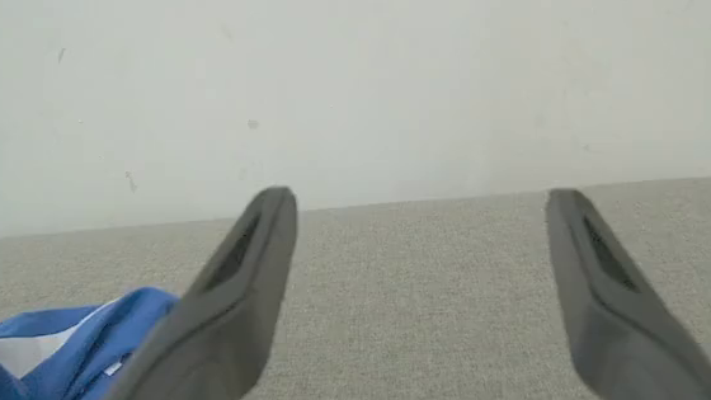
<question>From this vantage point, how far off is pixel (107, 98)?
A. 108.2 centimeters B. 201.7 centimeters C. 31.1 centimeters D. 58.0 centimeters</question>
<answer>D. 58.0 centimeters</answer>
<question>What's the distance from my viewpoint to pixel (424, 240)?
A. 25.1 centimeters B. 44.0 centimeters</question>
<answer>B. 44.0 centimeters</answer>
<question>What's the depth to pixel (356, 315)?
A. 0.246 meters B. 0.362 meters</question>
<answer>B. 0.362 meters</answer>
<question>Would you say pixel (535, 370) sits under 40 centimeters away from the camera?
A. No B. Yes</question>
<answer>B. Yes</answer>
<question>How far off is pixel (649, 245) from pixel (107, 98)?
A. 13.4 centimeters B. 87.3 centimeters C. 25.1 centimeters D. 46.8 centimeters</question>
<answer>D. 46.8 centimeters</answer>
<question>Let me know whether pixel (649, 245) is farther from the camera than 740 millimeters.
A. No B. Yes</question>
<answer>A. No</answer>
